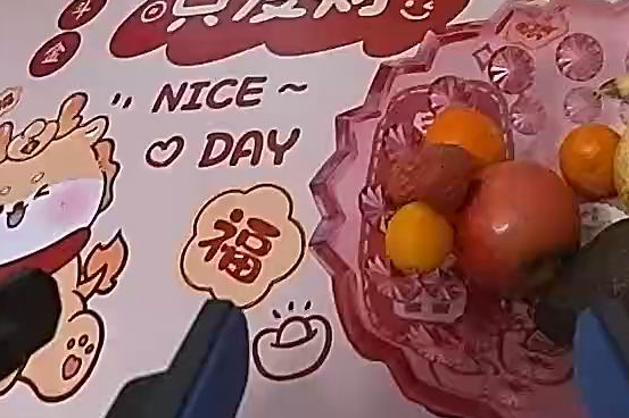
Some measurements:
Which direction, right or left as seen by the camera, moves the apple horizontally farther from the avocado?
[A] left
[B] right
A
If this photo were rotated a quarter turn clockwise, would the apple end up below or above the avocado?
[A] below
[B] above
B
